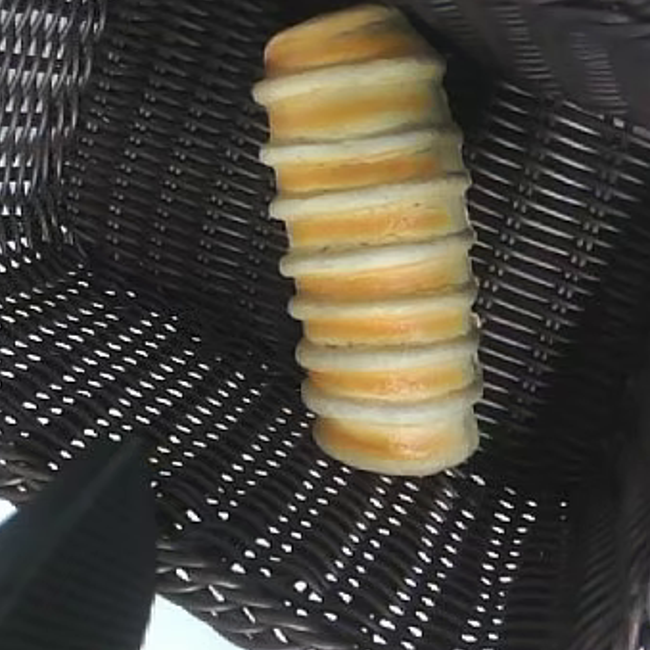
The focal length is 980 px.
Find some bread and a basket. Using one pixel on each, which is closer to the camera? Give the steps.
Bread: pixel (361, 150), depth ≈ 28.0 cm
Basket: pixel (29, 246), depth ≈ 36.8 cm
Comparison: 28.0 < 36.8
Closer: bread
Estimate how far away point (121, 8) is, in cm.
35.8
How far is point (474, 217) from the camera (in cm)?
32.9
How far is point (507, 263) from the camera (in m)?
0.327
